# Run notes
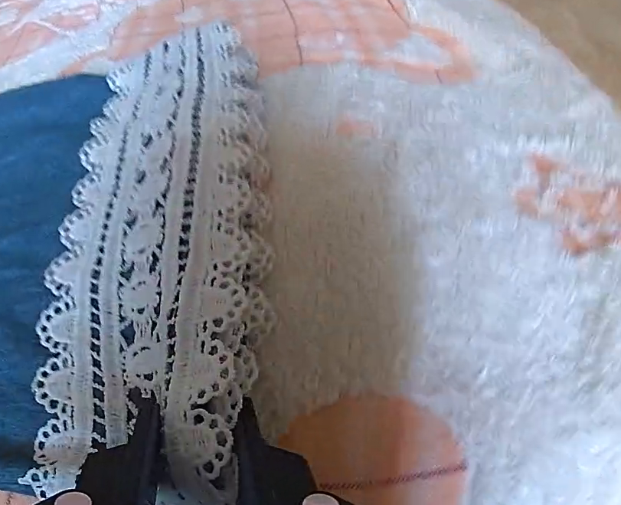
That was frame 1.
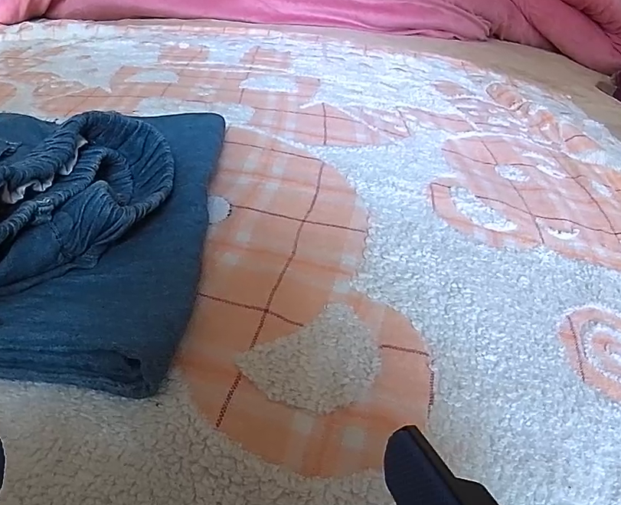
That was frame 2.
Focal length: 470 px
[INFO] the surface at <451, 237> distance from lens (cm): 27.0
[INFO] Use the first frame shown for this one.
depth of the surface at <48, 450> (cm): 11.0
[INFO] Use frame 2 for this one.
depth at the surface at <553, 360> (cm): 19.6
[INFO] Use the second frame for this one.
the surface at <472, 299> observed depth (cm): 22.5
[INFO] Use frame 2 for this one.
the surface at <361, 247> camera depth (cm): 25.2
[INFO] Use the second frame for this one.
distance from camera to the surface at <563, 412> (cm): 17.1
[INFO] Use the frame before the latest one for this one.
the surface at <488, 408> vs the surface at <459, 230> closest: surface at <488, 408>
